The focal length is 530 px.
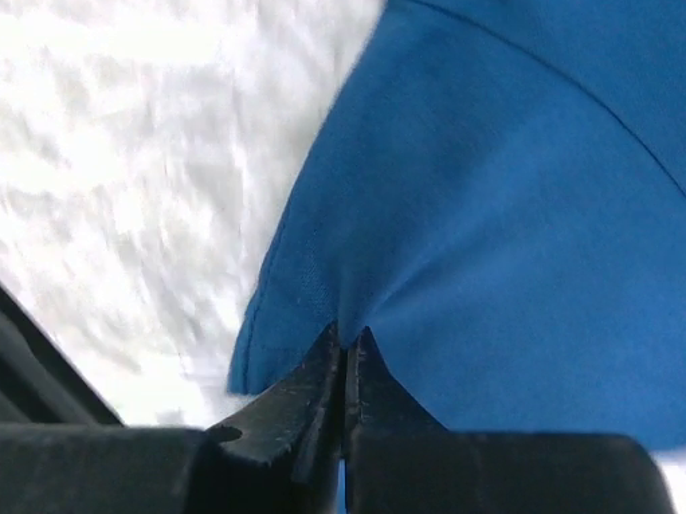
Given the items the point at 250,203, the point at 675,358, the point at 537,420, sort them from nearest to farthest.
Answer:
the point at 250,203 → the point at 675,358 → the point at 537,420

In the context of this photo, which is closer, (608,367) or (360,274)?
(360,274)

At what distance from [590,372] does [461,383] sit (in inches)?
1.67

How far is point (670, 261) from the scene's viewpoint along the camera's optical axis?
143mm

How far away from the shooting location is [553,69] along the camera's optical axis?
0.385 ft

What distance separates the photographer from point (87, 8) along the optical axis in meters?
0.113

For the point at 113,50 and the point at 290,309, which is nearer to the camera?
the point at 113,50

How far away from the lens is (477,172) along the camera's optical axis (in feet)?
0.420

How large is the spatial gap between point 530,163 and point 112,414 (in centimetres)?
16.4

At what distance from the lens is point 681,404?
0.580ft

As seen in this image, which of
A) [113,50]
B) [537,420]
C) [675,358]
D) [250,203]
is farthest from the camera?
[537,420]

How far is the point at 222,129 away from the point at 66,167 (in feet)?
0.136

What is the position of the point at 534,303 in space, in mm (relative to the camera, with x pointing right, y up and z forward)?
(57, -14, 154)

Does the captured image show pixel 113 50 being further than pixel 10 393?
No

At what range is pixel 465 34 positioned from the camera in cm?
11.3

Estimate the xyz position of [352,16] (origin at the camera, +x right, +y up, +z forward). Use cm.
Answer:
(0.2, 5.0, 11.2)

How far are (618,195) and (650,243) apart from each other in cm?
2.0

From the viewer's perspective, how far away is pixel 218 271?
0.497 feet

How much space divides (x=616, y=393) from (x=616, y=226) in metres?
0.070

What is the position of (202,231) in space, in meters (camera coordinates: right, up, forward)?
(-0.038, 0.007, 0.144)

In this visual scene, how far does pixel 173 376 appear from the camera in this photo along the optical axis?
0.177 m

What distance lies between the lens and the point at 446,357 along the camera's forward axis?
0.550ft

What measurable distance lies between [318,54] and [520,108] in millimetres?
47
